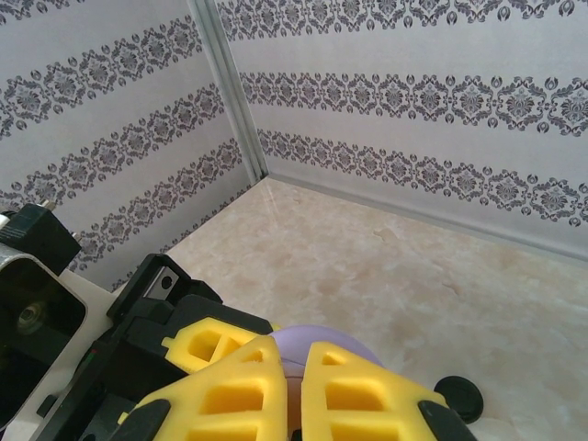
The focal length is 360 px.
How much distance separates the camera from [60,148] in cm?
61.3

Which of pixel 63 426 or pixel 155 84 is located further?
pixel 155 84

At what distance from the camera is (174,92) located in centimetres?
73.1

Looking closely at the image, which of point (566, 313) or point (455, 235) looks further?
point (455, 235)

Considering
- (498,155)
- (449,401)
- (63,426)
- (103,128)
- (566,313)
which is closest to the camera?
(63,426)

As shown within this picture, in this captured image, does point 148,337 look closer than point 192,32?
Yes

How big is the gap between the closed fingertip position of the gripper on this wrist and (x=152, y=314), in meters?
0.073

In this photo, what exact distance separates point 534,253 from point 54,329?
59.0 centimetres

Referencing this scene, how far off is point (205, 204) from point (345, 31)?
492 mm

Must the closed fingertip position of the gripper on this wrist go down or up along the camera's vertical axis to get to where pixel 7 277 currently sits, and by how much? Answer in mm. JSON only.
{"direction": "up", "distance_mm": 22}

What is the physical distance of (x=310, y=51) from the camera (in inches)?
24.71

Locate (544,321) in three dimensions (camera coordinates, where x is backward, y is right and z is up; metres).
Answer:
(-0.439, 0.307, -0.119)

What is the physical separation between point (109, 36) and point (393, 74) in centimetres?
48.6

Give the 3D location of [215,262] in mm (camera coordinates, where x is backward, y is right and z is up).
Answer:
(-679, -148, -71)

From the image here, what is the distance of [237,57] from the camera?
760mm

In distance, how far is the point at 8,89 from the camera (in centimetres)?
54.3

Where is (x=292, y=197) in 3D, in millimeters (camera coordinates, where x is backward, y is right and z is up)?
(-789, -3, 59)

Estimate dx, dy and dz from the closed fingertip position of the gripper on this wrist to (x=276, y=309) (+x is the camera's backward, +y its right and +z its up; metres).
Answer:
(-0.463, -0.028, -0.095)

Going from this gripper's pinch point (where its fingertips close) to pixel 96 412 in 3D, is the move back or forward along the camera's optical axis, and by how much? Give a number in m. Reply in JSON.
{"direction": "forward", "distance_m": 0.033}

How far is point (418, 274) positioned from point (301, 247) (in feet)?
0.683

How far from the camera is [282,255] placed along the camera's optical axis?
647mm

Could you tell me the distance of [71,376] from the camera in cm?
13.7

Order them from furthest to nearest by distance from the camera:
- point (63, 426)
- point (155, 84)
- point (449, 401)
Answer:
point (155, 84) > point (449, 401) > point (63, 426)

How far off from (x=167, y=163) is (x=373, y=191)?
1.423 ft

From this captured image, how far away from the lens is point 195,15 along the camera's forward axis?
71.1cm

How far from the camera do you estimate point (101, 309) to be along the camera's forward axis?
14.8 cm

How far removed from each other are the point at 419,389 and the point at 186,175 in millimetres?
797
